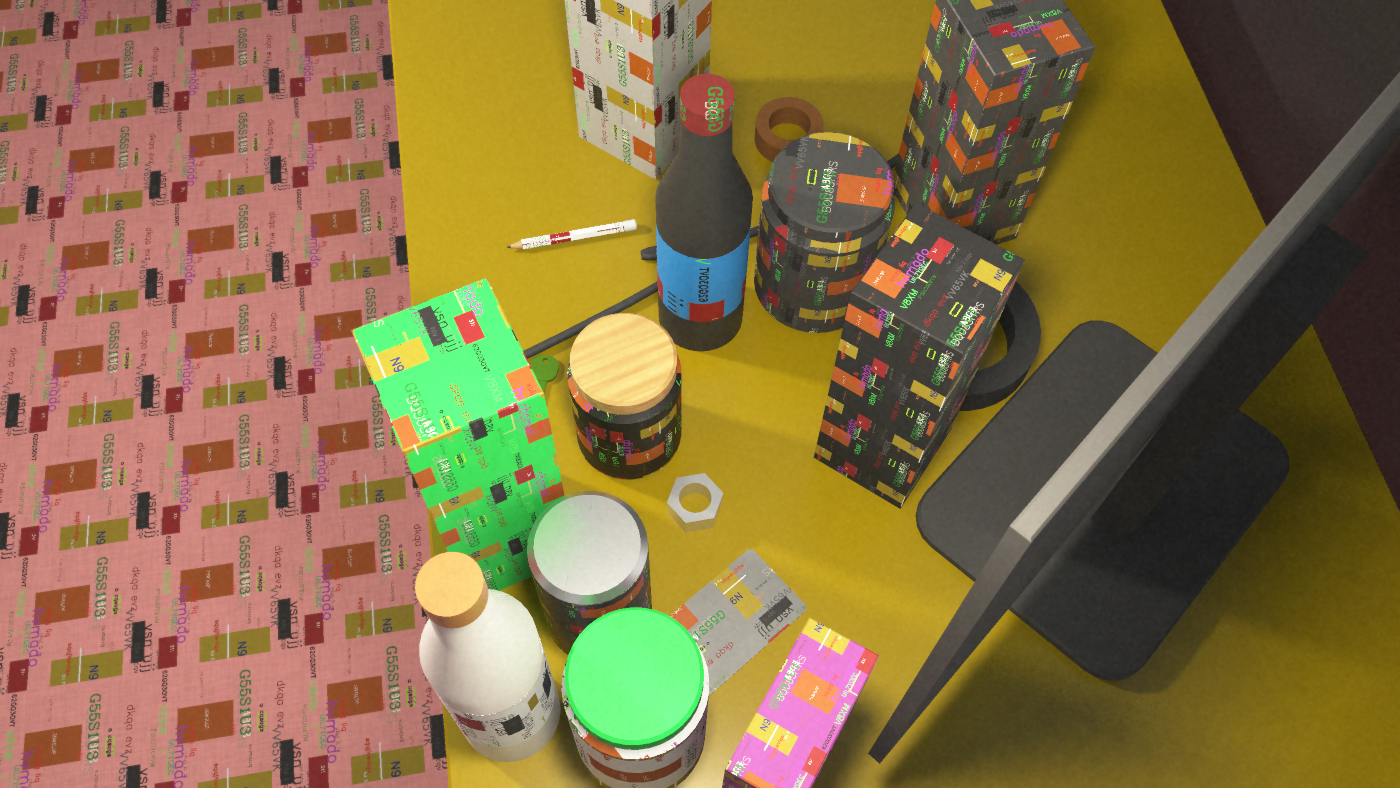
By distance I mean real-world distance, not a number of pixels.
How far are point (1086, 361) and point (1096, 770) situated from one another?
0.277 meters

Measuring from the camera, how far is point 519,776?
0.741m

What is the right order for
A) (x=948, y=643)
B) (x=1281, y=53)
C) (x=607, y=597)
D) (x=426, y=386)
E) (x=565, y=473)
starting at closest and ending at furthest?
(x=948, y=643) < (x=426, y=386) < (x=607, y=597) < (x=565, y=473) < (x=1281, y=53)

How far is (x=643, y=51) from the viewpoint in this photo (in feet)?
2.731

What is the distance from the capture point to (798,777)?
586 millimetres

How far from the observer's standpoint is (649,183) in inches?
37.25

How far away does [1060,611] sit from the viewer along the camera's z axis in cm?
78.3

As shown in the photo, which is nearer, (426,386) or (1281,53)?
(426,386)

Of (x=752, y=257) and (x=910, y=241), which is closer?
(x=910, y=241)

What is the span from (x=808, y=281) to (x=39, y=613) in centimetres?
139.5

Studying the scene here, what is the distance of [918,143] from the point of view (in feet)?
2.867

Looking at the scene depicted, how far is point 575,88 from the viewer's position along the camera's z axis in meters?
0.916

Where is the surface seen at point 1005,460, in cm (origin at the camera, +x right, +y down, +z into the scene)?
(20.3, 4.4, 83.1)

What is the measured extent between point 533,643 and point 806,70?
55.9cm

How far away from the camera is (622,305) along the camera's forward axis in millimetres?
888

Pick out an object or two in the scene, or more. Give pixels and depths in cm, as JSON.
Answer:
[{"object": "pencil", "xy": [575, 235], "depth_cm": 91.4}]

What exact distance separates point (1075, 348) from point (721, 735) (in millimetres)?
363

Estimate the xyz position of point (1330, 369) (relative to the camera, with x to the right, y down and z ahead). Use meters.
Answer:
(0.442, -0.017, 0.879)
